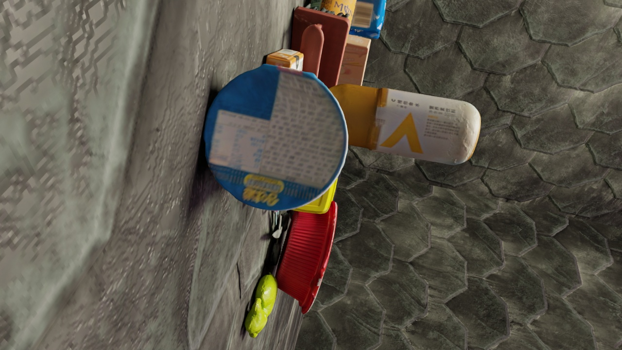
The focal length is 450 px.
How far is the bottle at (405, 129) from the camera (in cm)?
47.6
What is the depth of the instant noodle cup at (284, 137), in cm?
35.2
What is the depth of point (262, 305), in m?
0.652
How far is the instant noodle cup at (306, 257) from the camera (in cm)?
74.5
